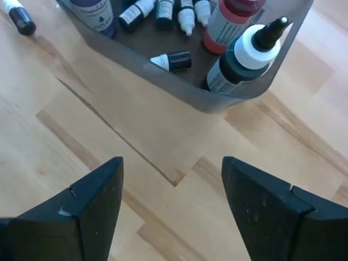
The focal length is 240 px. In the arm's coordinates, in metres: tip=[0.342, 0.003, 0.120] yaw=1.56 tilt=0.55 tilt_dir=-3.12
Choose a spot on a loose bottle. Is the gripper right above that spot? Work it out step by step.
Loose bottle: pixel (20, 17)
Going straight down, the gripper lands at: (169, 172)
Gap right in the image ≈ -0.158 m
Gap up in the image ≈ 0.161 m
Image right, in the arm's axes = (cos(yaw), sin(yaw)) = (cos(1.56), sin(1.56)) = (0.011, 1.000)
Image up, in the arm's axes = (-sin(yaw), cos(yaw)) = (-1.000, 0.011)
Move = gap right × image right + gap up × image up = -0.158 × (0.011, 1.000) + 0.161 × (-1.000, 0.011) = (-0.163, -0.156) m
New position = tip + move = (0.342, 0.003) + (-0.163, -0.156) = (0.179, -0.153) m
Length of the move = √((-0.163)² + (-0.156)²) = 0.226 m
Lined up (within 0.02 m)? 0.226 ≥ 0.02, so no
